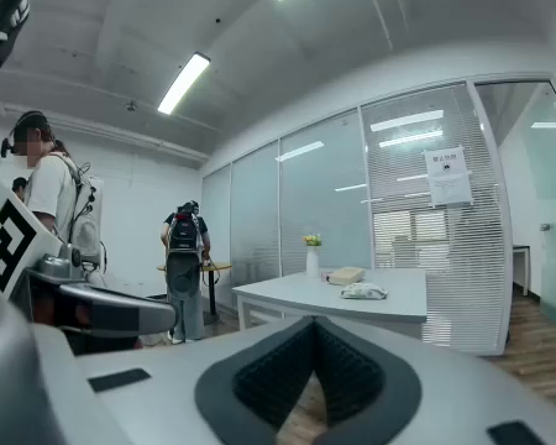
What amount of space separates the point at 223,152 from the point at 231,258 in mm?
1986

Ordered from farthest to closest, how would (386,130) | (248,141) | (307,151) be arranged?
(248,141) > (307,151) > (386,130)

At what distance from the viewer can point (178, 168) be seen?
3797mm

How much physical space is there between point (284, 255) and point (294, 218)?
454 millimetres

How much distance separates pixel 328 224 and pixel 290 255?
586 mm

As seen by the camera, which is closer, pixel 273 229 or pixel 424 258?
pixel 424 258

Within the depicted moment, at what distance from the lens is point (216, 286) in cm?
320.3

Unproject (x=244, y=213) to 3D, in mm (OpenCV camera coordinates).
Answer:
(-505, -137, 2803)

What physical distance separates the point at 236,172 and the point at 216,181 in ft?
2.136

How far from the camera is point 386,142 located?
146.7 cm

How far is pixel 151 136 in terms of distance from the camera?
3318mm

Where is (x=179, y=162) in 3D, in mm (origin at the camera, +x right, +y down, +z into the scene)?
(-2131, -1267, 3836)

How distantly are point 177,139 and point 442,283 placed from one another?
485.2 centimetres

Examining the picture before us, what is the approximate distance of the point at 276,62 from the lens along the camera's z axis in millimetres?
2463

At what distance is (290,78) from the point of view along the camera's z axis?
7.997 ft

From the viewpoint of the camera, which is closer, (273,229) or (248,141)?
(273,229)

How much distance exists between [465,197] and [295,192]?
5.532 feet

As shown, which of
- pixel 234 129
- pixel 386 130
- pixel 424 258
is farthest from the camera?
pixel 234 129

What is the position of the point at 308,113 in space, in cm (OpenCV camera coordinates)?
(33.9, -138.3, 214.7)

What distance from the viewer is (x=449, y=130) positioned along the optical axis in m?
1.076

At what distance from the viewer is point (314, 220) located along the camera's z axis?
194.3 cm

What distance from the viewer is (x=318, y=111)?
2043mm

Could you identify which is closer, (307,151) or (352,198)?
(352,198)
